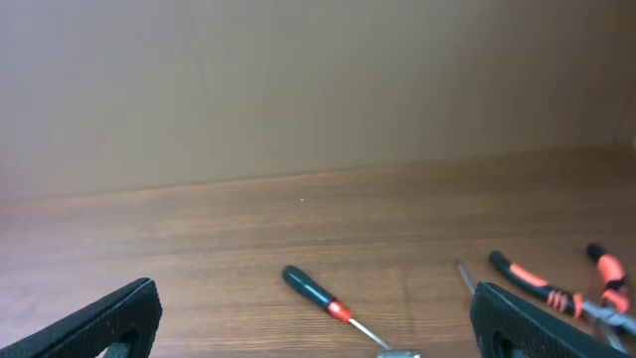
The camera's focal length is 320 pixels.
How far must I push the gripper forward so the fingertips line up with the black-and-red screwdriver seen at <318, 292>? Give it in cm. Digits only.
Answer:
18.0
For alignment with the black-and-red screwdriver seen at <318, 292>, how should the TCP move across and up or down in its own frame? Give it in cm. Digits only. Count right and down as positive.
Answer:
(0.2, 17.3)
